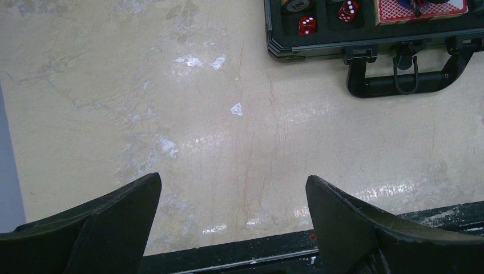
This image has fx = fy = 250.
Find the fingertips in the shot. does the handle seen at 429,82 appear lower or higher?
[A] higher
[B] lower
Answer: A
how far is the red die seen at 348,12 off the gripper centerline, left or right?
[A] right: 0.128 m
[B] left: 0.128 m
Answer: A
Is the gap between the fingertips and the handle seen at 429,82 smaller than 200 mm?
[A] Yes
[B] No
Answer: B
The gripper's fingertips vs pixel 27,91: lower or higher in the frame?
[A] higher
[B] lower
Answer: B
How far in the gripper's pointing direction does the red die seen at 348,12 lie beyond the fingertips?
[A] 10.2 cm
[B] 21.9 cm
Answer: B
